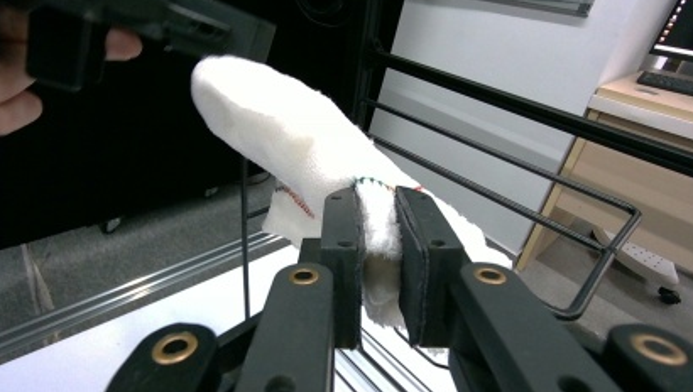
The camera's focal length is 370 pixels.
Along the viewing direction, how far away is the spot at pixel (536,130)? 1242 millimeters
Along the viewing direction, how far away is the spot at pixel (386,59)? 1255 millimeters
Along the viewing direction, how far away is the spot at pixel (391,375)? 375 millimeters
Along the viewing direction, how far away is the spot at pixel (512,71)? 1222 millimeters
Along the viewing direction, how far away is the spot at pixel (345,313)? 75 millimeters
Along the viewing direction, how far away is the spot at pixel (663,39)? 1242 millimeters
